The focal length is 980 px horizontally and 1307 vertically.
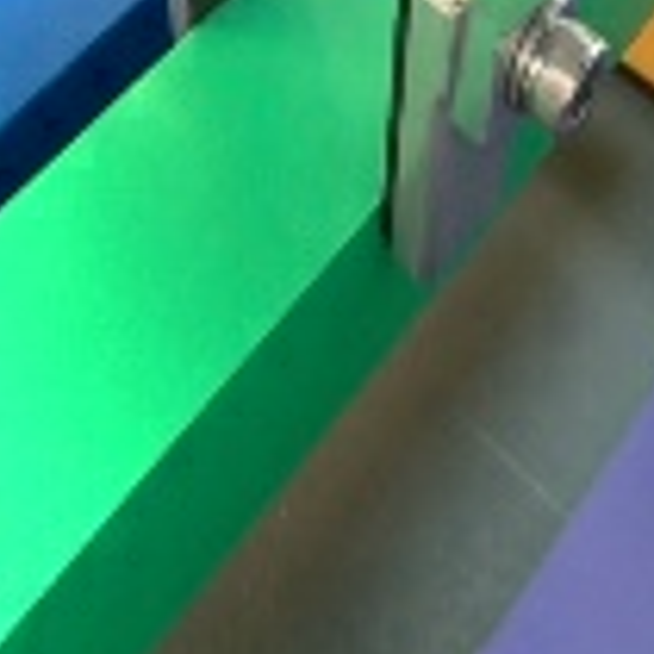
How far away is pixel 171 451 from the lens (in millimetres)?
135

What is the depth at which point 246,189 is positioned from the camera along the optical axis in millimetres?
153

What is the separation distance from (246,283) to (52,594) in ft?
0.144

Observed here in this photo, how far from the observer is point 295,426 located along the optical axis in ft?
0.548

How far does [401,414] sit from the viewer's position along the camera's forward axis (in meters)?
0.219

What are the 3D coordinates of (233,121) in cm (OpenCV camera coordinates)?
(-1.5, -2.5, 15.8)

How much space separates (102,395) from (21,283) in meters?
0.019

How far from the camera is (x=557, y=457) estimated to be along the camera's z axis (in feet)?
0.710

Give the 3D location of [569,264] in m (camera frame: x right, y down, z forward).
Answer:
(0.059, -0.011, 0.239)

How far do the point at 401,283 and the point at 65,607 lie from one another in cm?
7.6

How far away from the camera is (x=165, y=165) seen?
15.4cm

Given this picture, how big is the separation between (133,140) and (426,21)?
5.5 cm

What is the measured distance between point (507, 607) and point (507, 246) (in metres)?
0.071

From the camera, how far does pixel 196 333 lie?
0.464ft

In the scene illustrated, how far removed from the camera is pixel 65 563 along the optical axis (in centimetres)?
12.5

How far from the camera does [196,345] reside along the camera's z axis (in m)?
0.141

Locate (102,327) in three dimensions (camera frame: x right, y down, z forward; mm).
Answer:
(-33, 0, 141)

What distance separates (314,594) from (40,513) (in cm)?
8.4
